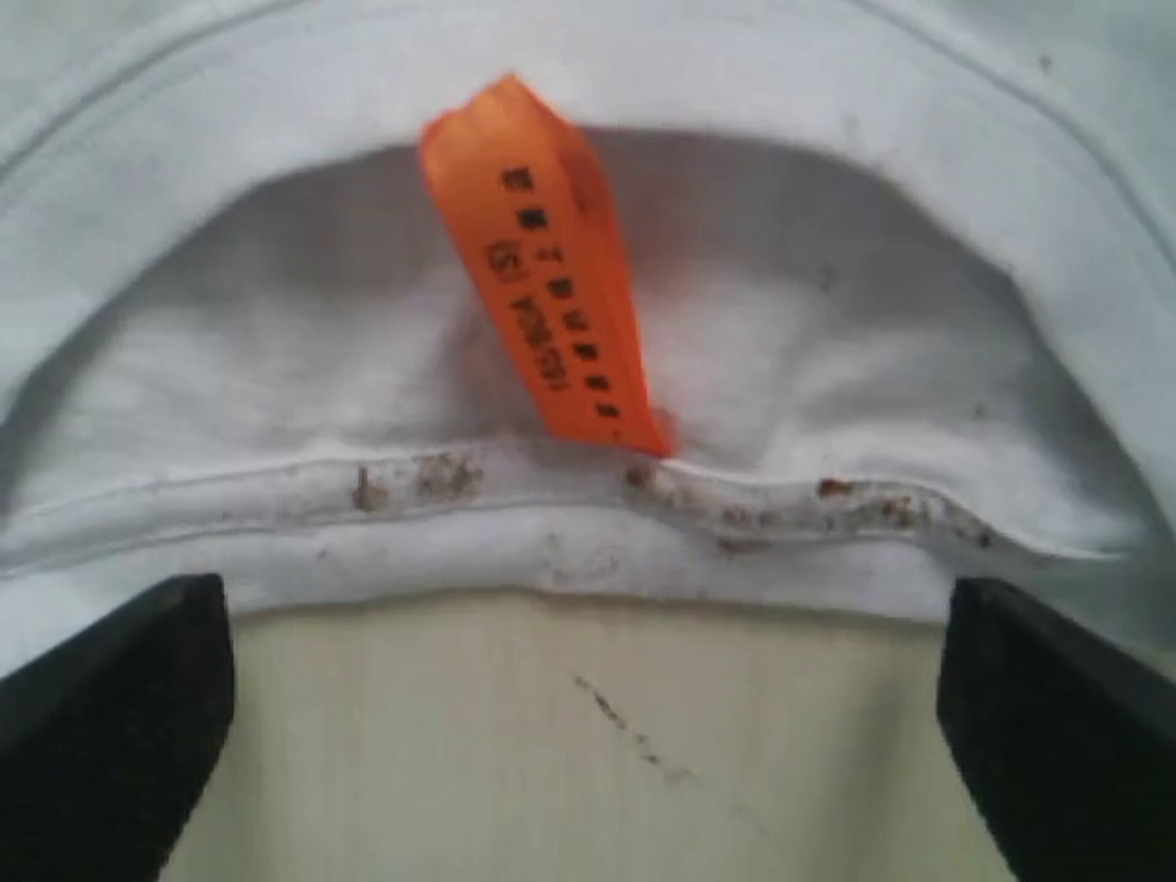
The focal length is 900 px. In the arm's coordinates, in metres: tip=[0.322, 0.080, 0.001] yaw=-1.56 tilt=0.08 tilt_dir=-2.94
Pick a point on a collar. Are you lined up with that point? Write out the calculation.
Collar: pixel (552, 513)
Going straight down, the gripper lands at: (594, 574)
Gap right in the picture ~ -0.006 m
Gap up in the picture ~ 0.011 m
Picture right, in the arm's axes = (cos(yaw), sin(yaw)) = (cos(-1.56), sin(-1.56)) = (0.011, -1.000)
Picture up, in the arm's axes = (-sin(yaw), cos(yaw)) = (1.000, 0.011)
Move = gap right * picture right + gap up * picture up = -0.006 * (0.011, -1.000) + 0.011 * (1.000, 0.011) = (0.011, 0.006) m
New position = tip + move = (0.322, 0.080) + (0.011, 0.006) = (0.333, 0.086) m
Distance to move = sqrt(0.011**2 + 0.006**2) = 0.013 m
Lined up (within 0.02 m)? 0.013 < 0.02, so yes
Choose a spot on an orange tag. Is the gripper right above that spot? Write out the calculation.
Orange tag: pixel (552, 276)
Going straight down, the gripper lands at: (594, 574)
Gap right in the picture ~ -0.005 m
Gap up in the picture ~ 0.049 m
Picture right, in the arm's axes = (cos(yaw), sin(yaw)) = (cos(-1.56), sin(-1.56)) = (0.011, -1.000)
Picture up, in the arm's axes = (-sin(yaw), cos(yaw)) = (1.000, 0.011)
Move = gap right * picture right + gap up * picture up = -0.005 * (0.011, -1.000) + 0.049 * (1.000, 0.011) = (0.049, 0.006) m
New position = tip + move = (0.322, 0.080) + (0.049, 0.006) = (0.371, 0.086) m
Distance to move = sqrt(0.049**2 + 0.006**2) = 0.049 m
Lined up (within 0.02 m)? 0.049 >= 0.02, so no
